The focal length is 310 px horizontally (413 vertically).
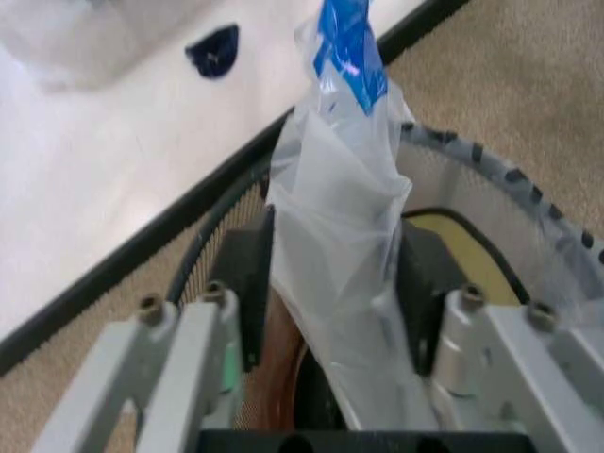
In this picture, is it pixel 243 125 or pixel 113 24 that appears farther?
pixel 243 125

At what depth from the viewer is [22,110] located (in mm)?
302

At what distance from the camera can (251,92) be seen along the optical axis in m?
0.432

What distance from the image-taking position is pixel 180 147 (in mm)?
423

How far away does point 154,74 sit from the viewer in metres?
0.347

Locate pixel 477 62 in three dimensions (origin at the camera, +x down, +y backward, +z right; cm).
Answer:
(-20.3, -49.8, 28.9)

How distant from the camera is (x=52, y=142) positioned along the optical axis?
13.12 inches

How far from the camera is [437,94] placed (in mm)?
497

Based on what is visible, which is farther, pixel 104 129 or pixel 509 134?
pixel 509 134

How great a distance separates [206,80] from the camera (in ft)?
1.265

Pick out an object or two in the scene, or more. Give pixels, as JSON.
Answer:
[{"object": "trash bin", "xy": [472, 164]}, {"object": "garbage bag", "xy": [344, 245]}]

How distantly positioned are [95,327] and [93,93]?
0.304 meters

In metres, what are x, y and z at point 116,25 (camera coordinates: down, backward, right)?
(-0.144, -0.288, -0.176)

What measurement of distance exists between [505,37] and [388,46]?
0.190 m

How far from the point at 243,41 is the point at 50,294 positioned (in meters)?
0.405

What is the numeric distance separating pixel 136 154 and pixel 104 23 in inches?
5.41

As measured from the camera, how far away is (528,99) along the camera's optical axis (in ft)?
1.498

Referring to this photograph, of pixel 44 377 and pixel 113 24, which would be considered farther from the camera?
pixel 44 377
